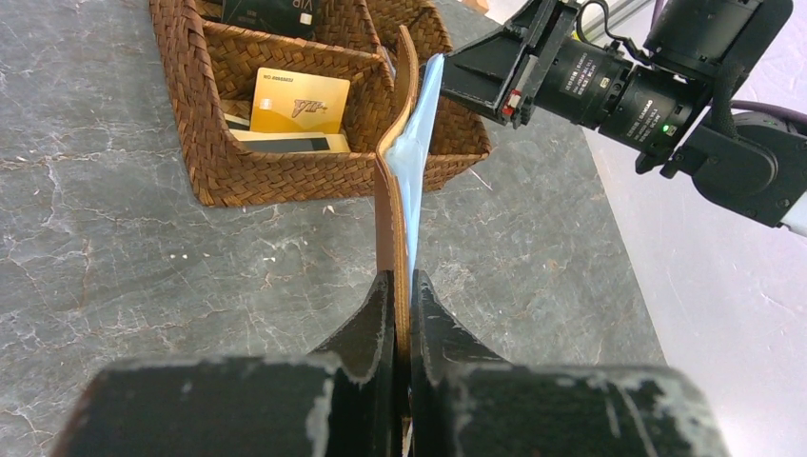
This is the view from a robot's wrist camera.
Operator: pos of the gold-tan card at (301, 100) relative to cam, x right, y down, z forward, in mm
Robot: (-91, -107, 341)
